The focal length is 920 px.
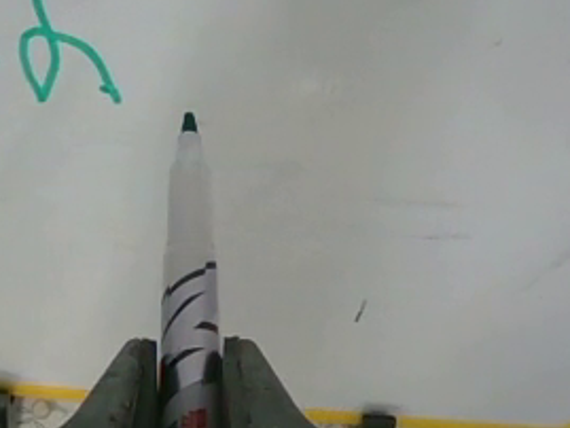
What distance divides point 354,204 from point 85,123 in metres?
0.092

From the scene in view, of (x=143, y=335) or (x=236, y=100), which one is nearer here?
(x=236, y=100)

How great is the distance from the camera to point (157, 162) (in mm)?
302

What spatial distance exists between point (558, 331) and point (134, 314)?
0.499ft

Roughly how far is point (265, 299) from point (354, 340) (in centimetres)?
3.7

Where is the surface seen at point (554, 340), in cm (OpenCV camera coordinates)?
(9.5, 4.5, 33.6)

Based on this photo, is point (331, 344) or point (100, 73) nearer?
point (100, 73)

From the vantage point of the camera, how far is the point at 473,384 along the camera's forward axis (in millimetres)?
349

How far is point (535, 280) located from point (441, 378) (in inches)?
2.13

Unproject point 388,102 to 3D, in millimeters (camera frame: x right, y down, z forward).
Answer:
(31, -34, 286)

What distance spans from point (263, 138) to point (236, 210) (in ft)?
0.095

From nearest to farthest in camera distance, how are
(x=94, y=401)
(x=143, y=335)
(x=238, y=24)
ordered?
(x=94, y=401) < (x=238, y=24) < (x=143, y=335)

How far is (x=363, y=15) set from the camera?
0.897 feet

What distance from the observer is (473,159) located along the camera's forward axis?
0.295 metres

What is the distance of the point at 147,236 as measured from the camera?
0.318 metres

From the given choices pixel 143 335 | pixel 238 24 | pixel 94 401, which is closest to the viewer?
pixel 94 401

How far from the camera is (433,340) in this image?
339mm

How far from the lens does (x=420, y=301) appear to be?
0.328 metres

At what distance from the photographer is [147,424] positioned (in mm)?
108

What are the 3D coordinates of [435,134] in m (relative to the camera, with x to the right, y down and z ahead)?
(0.046, -0.024, 0.291)

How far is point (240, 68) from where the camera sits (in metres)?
0.284

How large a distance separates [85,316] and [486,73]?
16.6 cm
